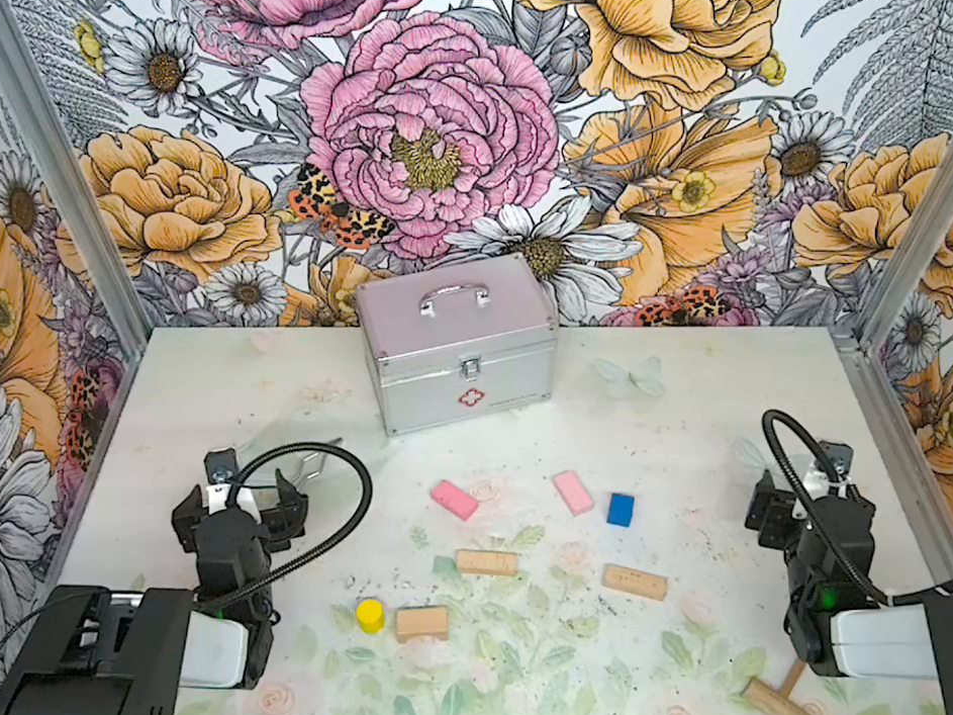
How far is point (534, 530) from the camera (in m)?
1.008
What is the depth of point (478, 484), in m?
1.053
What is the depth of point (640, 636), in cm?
91.6
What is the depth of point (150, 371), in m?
1.178
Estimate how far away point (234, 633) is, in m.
0.682
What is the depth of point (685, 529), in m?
1.014
